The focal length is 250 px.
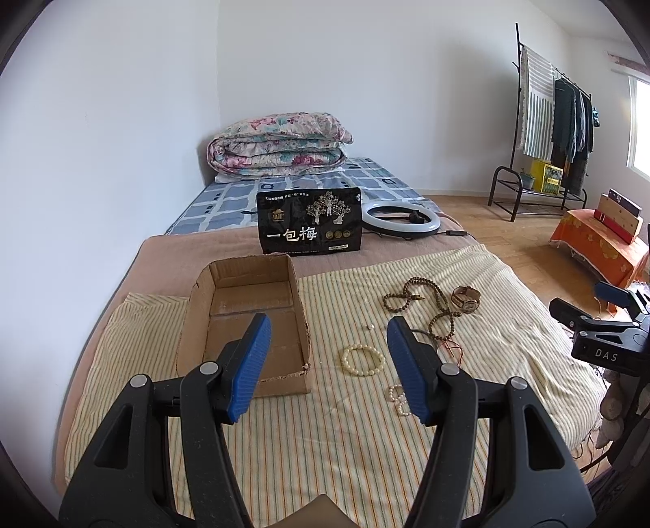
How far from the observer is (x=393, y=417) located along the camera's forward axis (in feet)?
0.864

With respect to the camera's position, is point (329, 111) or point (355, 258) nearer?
point (355, 258)

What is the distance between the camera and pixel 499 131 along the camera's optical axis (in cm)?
166.1

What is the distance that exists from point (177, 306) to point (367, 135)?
1678 millimetres

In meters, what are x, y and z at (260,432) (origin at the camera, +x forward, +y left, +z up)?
(0.246, 0.081, -0.218)

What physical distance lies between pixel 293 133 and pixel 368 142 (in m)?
0.776

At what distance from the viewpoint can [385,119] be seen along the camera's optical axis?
1596mm

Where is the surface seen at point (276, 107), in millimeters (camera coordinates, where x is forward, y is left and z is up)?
(1457, 334, 1006)

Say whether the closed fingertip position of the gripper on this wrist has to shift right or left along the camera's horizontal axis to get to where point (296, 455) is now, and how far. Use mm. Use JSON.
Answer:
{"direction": "left", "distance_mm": 34}

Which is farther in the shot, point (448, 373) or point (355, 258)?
point (355, 258)

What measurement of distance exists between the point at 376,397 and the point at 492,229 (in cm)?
162.5

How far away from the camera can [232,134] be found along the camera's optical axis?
1046 millimetres

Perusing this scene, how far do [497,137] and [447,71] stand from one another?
780mm

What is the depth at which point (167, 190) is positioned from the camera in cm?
77.8

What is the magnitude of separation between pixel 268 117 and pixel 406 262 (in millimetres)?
1048

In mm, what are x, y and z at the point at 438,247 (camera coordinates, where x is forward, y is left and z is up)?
(610, -295, 24)

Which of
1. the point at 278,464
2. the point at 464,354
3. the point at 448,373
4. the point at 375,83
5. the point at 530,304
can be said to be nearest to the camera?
the point at 448,373

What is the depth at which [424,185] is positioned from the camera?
6.307 feet

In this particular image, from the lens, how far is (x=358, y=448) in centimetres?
23.1

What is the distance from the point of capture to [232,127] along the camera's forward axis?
1.063 metres

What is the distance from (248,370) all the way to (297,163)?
1.254 m

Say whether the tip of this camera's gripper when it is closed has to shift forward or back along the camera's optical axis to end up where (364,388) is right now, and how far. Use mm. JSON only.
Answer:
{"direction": "forward", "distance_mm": 172}

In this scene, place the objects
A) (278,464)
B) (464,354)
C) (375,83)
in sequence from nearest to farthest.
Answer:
(278,464), (464,354), (375,83)

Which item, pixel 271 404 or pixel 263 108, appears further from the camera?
pixel 263 108

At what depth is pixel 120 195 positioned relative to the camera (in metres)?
0.487

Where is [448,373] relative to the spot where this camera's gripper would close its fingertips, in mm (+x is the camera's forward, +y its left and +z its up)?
(-59, -42, -6)

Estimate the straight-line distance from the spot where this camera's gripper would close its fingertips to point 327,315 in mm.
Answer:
299
